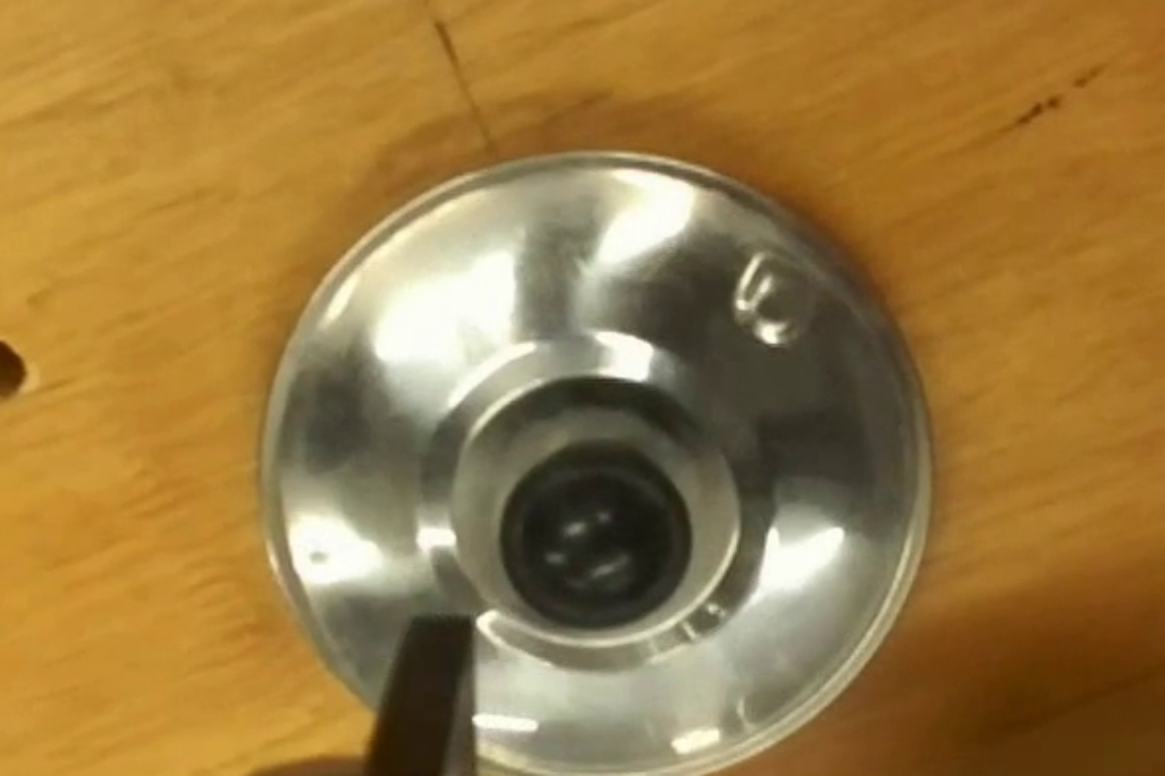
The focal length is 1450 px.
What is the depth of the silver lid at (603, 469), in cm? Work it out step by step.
Real size ≈ 9.4 cm
Endpoints: (309, 308), (887, 625)
Size in the image = √((887 - 309)² + (625 - 308)²) = 659 px
Depth = focal length · real size / size in the image = 1450 · 9.4 / 659 = 20.7 cm
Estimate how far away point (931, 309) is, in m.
0.205
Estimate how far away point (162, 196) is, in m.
0.201
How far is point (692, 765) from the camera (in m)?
0.220
